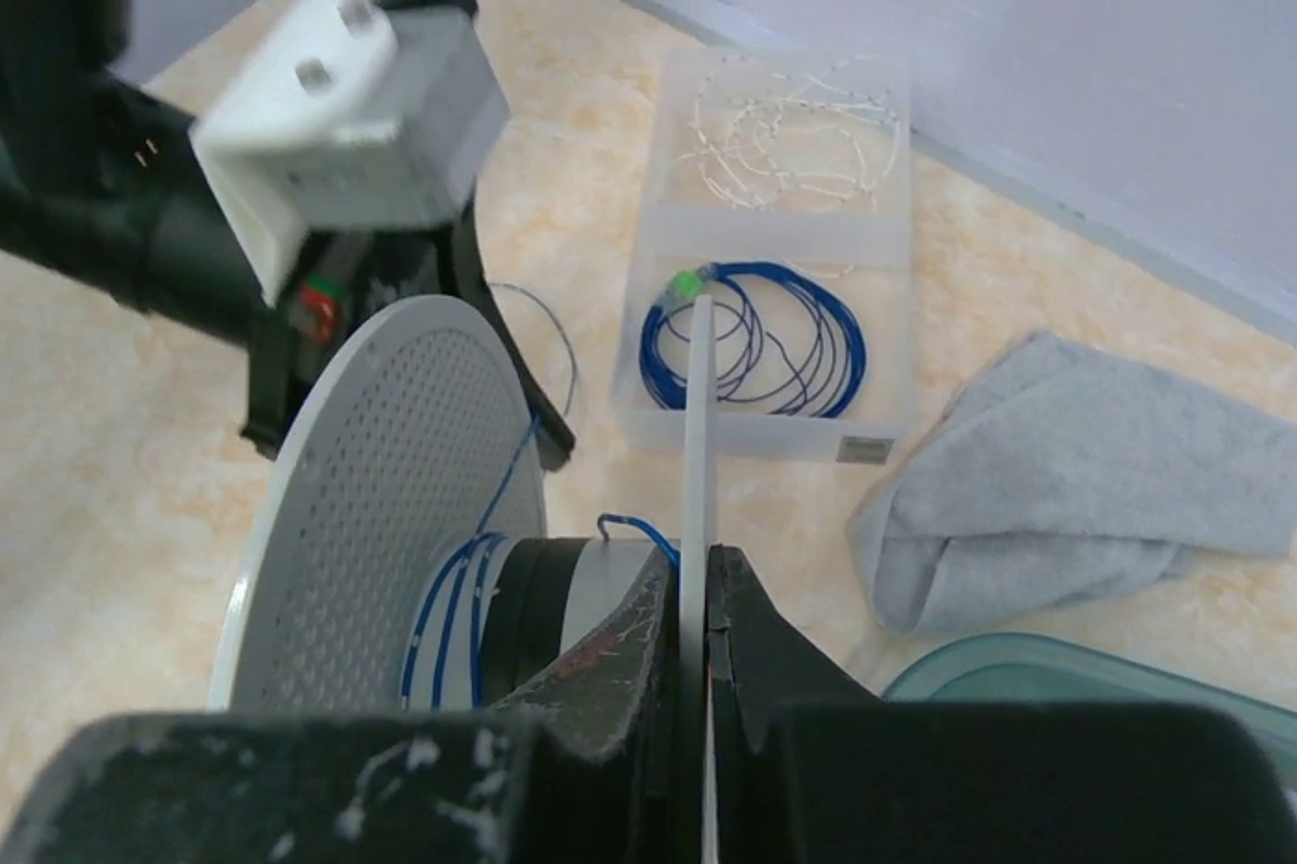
Side to side, the width of the grey cloth is about 6.1 in.
